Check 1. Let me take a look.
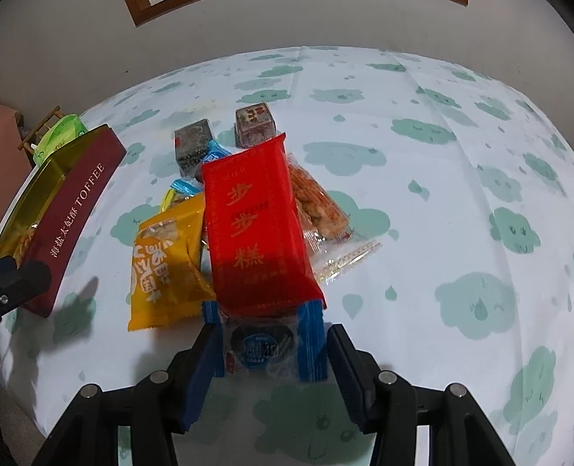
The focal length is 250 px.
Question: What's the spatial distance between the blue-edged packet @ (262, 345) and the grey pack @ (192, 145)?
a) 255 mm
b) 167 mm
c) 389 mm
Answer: b

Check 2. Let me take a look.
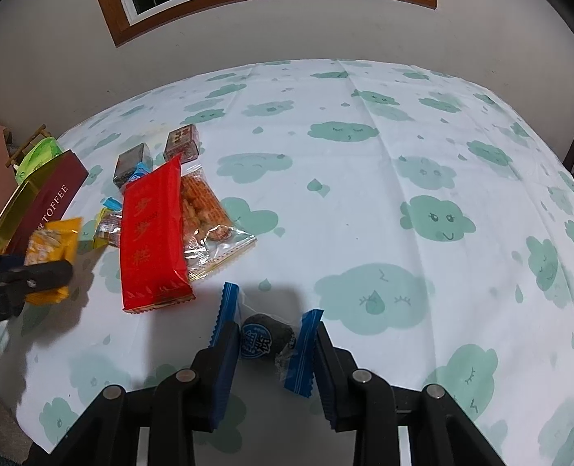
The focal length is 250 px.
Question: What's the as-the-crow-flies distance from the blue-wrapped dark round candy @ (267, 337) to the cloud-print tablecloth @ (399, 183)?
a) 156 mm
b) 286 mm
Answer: a

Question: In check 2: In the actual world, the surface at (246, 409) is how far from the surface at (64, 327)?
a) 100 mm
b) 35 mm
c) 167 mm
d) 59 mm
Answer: c

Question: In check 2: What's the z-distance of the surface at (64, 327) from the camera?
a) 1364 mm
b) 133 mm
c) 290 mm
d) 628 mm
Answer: b

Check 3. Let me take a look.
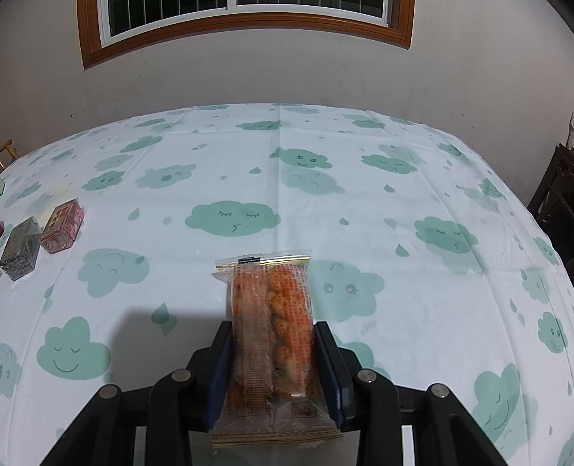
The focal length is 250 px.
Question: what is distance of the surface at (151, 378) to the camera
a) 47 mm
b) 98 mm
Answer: b

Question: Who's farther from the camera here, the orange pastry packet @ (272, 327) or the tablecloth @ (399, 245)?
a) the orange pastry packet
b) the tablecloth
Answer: b

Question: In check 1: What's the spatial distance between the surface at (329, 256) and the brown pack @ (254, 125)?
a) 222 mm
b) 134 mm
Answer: b

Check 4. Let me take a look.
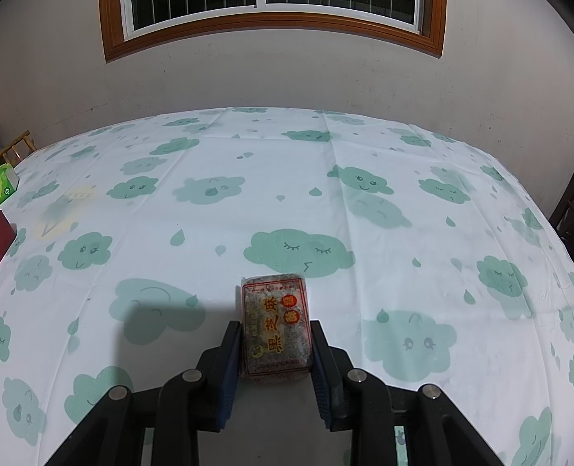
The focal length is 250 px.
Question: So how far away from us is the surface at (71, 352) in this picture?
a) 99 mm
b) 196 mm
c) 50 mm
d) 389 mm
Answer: a

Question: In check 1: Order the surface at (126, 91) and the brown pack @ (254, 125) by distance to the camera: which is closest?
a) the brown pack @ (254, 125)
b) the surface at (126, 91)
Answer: a

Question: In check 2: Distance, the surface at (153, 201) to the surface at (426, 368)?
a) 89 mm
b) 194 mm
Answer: b

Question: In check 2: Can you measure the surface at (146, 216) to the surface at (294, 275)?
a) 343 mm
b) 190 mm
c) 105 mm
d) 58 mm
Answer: c

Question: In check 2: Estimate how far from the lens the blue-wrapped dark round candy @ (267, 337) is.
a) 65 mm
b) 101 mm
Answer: b

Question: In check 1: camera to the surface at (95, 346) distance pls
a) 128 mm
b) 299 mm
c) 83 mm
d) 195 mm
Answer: a

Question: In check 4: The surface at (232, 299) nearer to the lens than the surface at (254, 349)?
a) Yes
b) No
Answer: b

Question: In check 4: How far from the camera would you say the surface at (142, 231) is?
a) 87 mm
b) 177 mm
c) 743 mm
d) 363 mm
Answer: b

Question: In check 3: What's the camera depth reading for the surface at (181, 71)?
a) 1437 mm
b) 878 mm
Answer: b

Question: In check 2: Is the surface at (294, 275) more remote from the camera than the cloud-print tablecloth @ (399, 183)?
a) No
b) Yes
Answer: a

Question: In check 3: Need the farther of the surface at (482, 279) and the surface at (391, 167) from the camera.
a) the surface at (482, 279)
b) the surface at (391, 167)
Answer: b

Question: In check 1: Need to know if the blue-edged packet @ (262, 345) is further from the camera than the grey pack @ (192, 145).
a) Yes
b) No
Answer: b

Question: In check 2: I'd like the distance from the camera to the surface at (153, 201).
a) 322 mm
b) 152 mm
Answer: b

